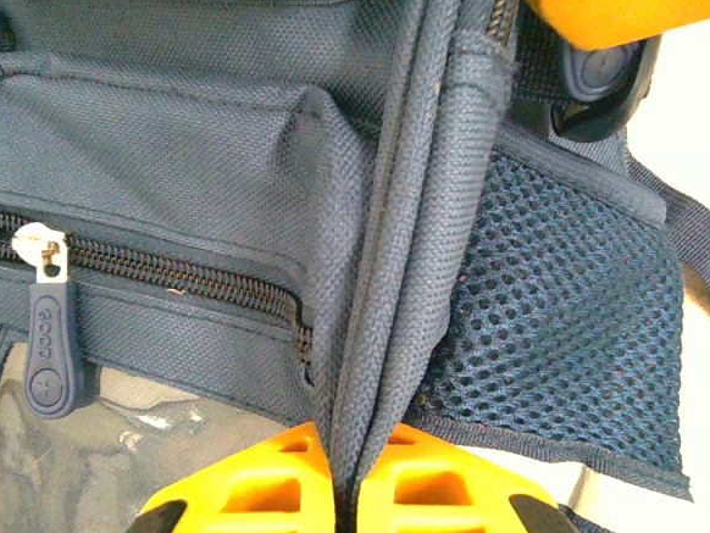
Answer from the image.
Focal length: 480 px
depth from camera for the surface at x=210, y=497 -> 0.064 metres
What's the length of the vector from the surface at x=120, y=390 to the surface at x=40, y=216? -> 0.047 metres
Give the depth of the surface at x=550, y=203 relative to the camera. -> 0.106 metres
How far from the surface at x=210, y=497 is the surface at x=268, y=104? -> 0.070 metres
